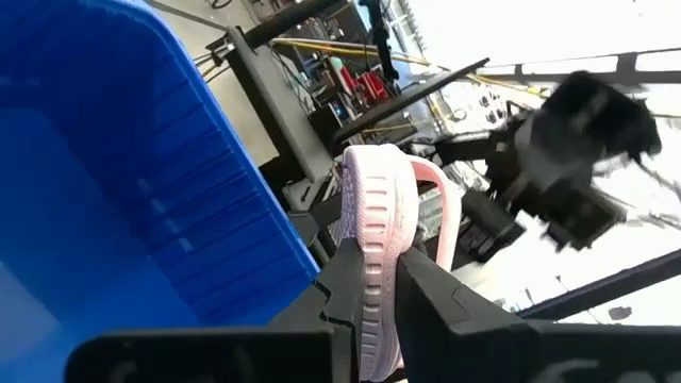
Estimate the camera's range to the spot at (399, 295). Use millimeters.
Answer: 85 millimeters.
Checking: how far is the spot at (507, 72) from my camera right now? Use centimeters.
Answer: 292.6 centimeters.
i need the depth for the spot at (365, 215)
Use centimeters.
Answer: 9.9 centimeters.
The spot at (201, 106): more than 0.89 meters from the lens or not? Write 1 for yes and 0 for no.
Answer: 0
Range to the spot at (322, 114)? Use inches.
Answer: 46.8 inches.
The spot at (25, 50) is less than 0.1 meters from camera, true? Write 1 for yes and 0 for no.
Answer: 0
